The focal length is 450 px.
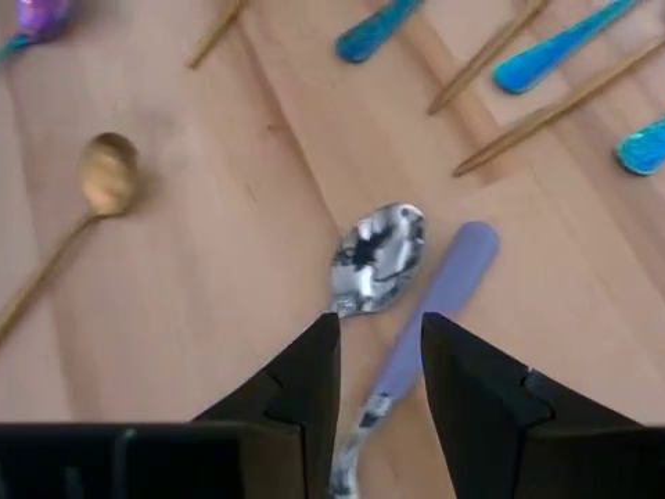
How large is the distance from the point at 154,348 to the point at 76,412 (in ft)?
0.139

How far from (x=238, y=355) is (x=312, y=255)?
0.055 m

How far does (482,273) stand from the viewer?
19.5 cm

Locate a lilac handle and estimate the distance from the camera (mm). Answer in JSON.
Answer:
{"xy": [442, 290], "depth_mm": 191}

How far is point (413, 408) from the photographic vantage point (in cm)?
18.2

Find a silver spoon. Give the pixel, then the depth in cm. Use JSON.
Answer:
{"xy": [377, 255], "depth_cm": 18.6}

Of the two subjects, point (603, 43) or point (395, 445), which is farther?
point (603, 43)

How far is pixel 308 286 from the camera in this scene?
204mm

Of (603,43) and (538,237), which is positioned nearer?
(538,237)

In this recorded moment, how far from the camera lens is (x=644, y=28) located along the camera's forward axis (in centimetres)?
22.7

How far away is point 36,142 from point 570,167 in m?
0.278

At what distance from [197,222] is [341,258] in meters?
0.077

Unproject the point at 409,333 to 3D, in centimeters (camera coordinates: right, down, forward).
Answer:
(3.2, 3.5, 18.7)

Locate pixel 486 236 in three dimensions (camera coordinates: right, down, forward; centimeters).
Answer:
(6.8, -0.6, 19.7)

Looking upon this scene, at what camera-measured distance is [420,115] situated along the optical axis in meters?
0.226

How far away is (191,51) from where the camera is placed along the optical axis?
10.10 inches

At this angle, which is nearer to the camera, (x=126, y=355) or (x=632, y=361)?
(x=632, y=361)

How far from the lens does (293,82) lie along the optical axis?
0.242 metres

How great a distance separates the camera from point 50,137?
0.816ft
